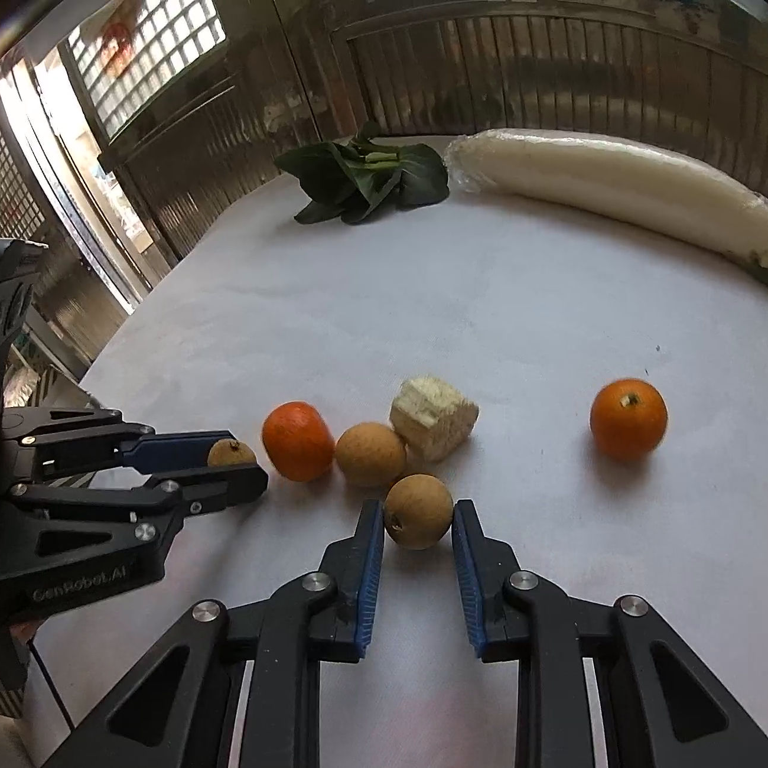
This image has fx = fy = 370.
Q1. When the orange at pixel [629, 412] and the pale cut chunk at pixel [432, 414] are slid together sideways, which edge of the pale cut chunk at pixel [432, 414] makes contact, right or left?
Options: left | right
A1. right

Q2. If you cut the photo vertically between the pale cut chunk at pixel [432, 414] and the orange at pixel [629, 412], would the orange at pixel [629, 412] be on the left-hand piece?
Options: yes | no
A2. no

